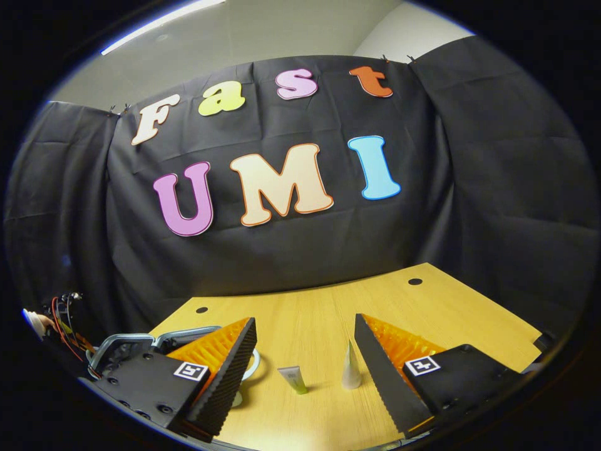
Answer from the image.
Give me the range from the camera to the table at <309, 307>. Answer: 654mm
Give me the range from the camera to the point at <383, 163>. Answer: 754mm
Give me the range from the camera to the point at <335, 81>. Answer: 737mm
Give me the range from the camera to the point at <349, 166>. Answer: 760mm
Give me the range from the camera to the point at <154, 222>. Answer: 731mm
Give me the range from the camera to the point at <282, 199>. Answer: 757mm
